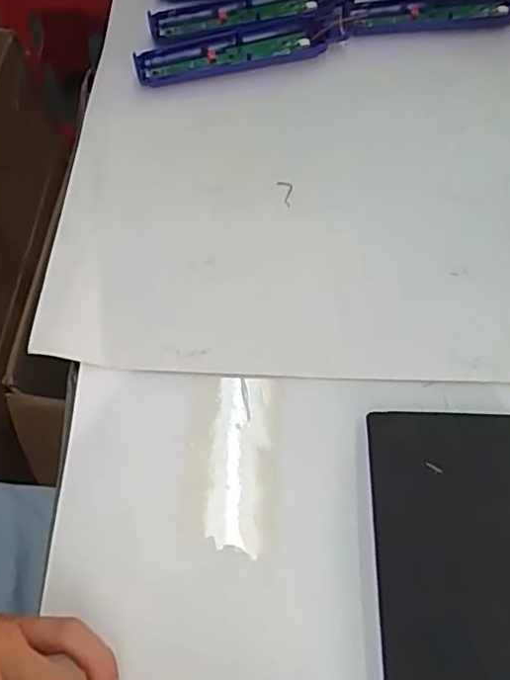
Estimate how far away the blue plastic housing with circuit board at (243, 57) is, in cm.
50.2
